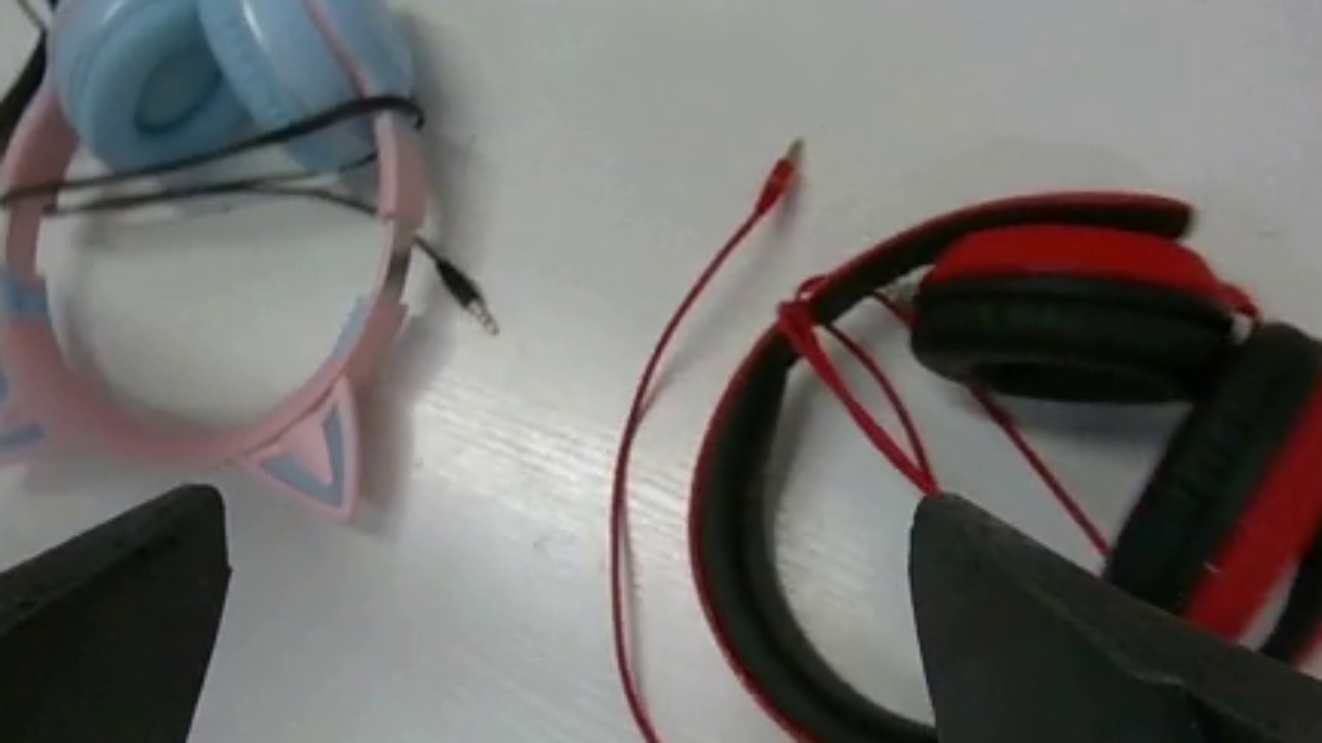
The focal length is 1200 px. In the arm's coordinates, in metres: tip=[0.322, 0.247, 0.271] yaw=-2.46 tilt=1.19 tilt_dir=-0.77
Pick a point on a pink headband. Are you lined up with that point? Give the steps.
Pink headband: at (38, 409)
Where the gripper would land if lowered straight down: (814, 652)
Gap right in the image ≈ -0.289 m
Gap up in the image ≈ 0.093 m
Image right, in the arm's axes = (cos(yaw), sin(yaw)) = (cos(-2.46), sin(-2.46)) = (-0.777, -0.630)
Image up, in the arm's axes = (-sin(yaw), cos(yaw)) = (0.630, -0.777)
Move = gap right × image right + gap up × image up = -0.289 × (-0.777, -0.630) + 0.093 × (0.630, -0.777) = (0.283, 0.110) m
New position = tip + move = (0.322, 0.247) + (0.283, 0.110) = (0.605, 0.357) m
Length of the move = √(0.283² + 0.110²) = 0.304 m
Lined up (within 0.02 m)? 0.304 ≥ 0.02, so no
